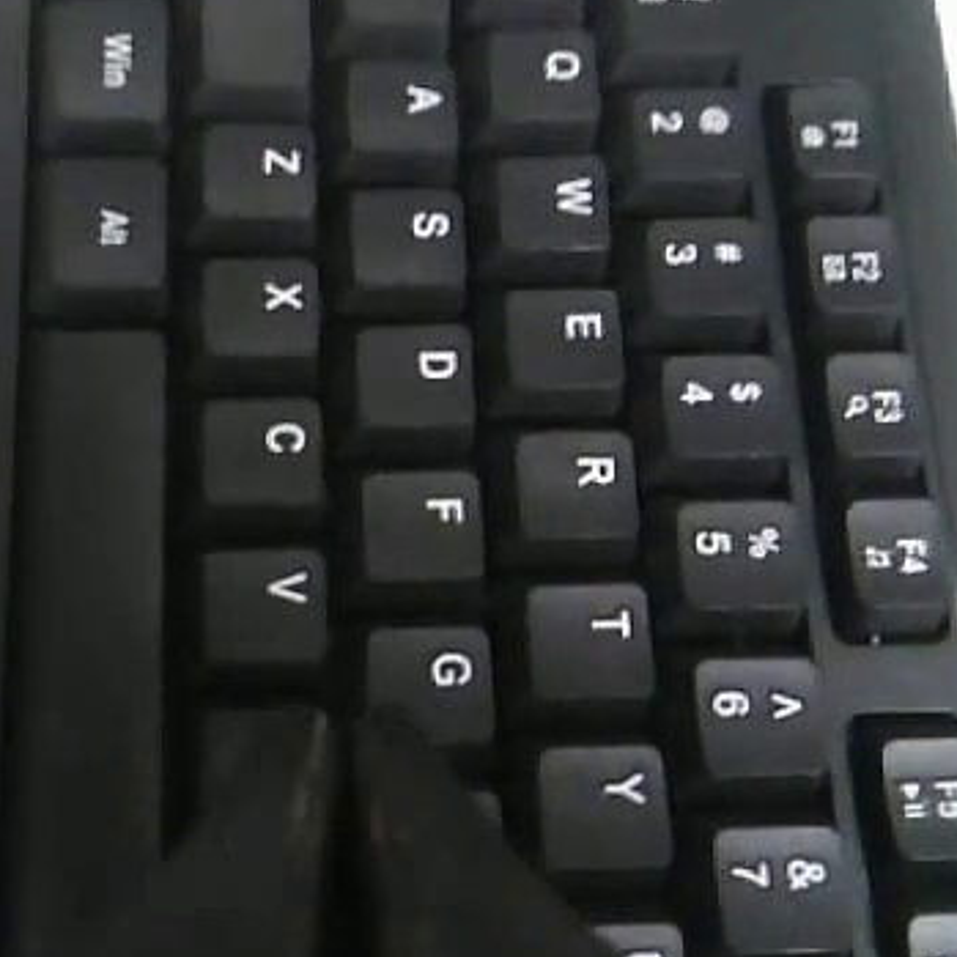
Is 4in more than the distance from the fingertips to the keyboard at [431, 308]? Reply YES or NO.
YES
